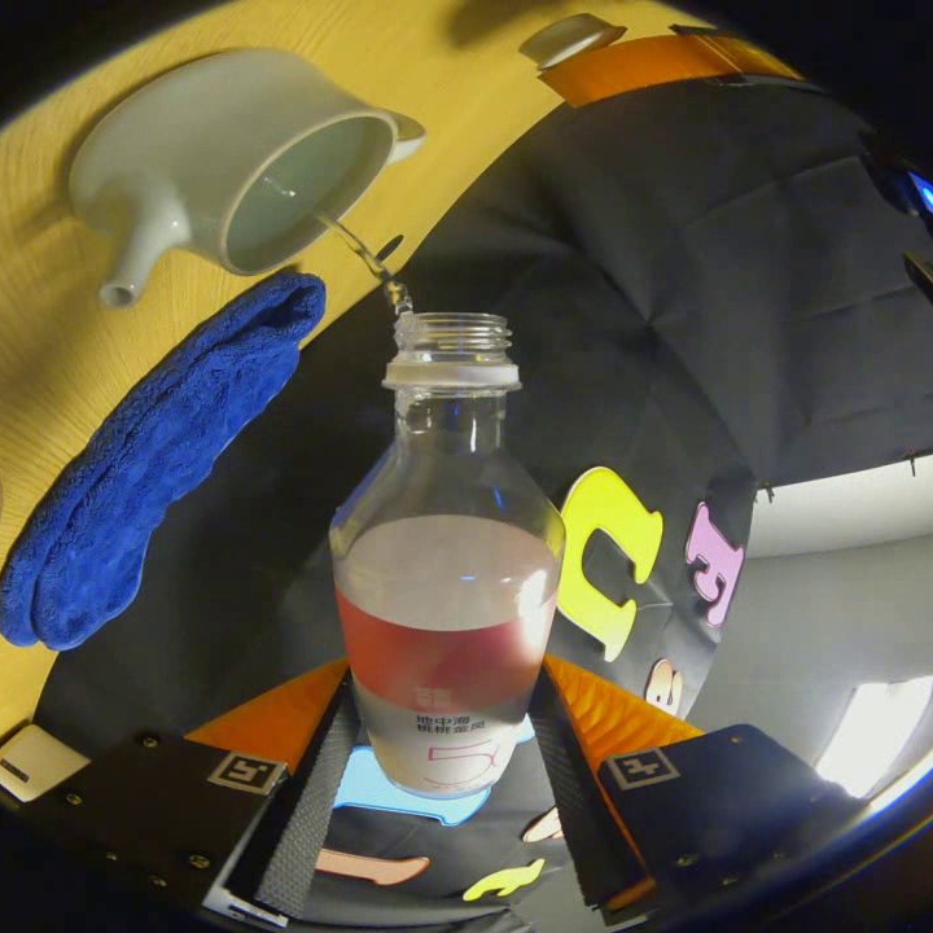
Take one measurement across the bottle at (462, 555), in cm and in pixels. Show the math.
Real size ~ 5.0 cm
Edge pixels: (330, 538), (558, 569)
Size in pixels = sqrt((558 - 330)**2 + (569 - 538)**2) = 230 px
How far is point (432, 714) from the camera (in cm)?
8.4
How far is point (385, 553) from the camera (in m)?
0.080
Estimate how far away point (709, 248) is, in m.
0.594
